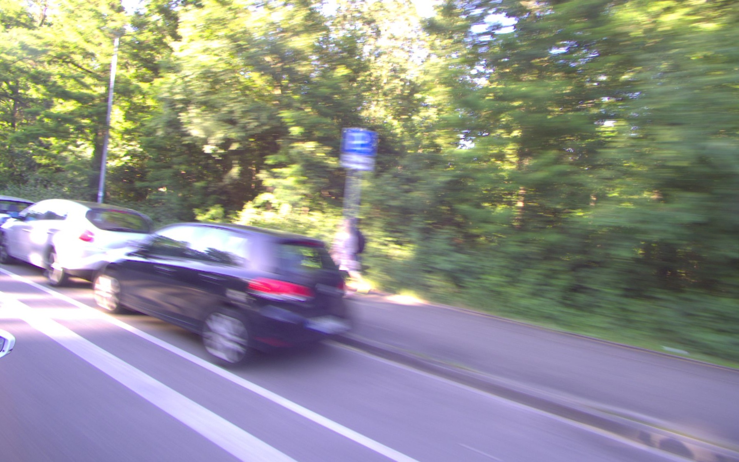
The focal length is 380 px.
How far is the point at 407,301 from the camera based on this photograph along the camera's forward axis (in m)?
8.55

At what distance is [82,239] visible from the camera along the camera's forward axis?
6481mm

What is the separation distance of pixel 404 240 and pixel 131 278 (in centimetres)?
750

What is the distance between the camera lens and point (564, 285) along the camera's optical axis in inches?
339

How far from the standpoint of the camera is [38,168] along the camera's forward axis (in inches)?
1059

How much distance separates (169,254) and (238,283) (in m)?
1.26

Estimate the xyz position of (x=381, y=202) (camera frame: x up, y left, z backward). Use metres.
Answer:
(1.10, -0.30, -11.15)

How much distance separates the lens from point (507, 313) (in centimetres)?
823

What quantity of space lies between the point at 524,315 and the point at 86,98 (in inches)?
793

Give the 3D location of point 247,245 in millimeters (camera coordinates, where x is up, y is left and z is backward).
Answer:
(-42, 1380, -4241)

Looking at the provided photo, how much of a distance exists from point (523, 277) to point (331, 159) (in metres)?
6.99

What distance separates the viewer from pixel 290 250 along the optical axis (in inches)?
166

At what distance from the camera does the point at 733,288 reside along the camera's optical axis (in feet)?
23.6

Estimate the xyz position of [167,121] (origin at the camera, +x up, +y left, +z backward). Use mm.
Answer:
(4216, 7423, -13832)

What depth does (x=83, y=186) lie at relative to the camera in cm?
2123

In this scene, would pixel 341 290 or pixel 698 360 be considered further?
pixel 698 360

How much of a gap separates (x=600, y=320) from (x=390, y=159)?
10.0 meters

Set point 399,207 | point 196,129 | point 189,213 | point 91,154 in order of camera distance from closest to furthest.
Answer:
point 399,207 → point 196,129 → point 189,213 → point 91,154

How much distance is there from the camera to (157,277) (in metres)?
4.72

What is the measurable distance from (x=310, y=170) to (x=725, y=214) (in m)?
10.1

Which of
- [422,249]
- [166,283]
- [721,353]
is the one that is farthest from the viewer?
[422,249]

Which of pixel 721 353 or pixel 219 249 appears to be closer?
pixel 219 249

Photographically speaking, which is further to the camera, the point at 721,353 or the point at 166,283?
the point at 721,353
